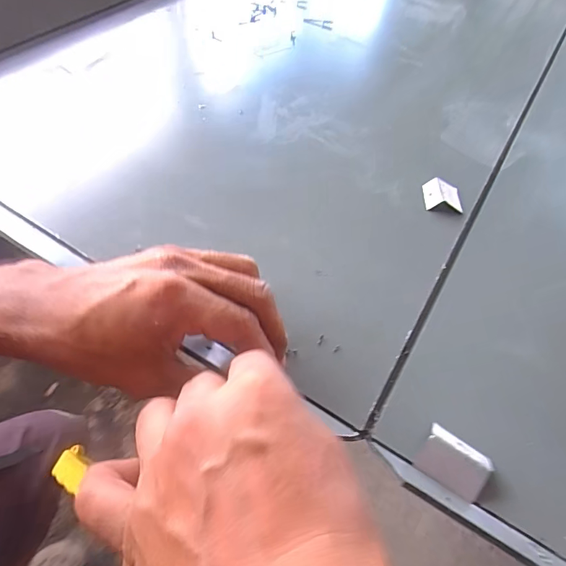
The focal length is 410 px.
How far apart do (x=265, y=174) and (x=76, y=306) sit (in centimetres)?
21.4

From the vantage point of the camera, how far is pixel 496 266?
0.988 ft

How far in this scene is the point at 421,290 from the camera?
285 mm

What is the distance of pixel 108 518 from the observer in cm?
14.4

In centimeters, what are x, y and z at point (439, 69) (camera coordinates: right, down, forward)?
(17.9, -24.4, 46.4)

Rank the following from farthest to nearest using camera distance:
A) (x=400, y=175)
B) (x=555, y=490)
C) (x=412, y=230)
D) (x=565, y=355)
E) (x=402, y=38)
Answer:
(x=402, y=38)
(x=400, y=175)
(x=412, y=230)
(x=565, y=355)
(x=555, y=490)

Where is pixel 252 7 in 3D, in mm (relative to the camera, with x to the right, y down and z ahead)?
(-39, -348, 513)

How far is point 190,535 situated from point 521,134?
0.450 m

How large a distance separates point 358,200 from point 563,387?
0.195m

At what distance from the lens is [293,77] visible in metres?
0.502

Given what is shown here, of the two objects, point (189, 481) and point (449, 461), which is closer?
point (189, 481)

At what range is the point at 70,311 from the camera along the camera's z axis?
194 millimetres

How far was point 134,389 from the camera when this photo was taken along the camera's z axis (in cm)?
20.3

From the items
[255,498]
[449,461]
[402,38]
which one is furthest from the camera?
[402,38]

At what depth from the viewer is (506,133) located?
399mm

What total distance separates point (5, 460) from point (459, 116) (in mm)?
676

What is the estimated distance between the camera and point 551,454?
0.250 m

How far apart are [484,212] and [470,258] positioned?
0.055 m

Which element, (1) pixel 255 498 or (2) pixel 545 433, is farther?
(2) pixel 545 433

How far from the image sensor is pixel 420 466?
0.710 feet

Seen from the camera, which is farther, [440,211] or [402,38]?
[402,38]

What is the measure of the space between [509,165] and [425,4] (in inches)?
13.23

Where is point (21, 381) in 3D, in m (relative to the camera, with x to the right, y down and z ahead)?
(-0.683, 0.259, 1.060)
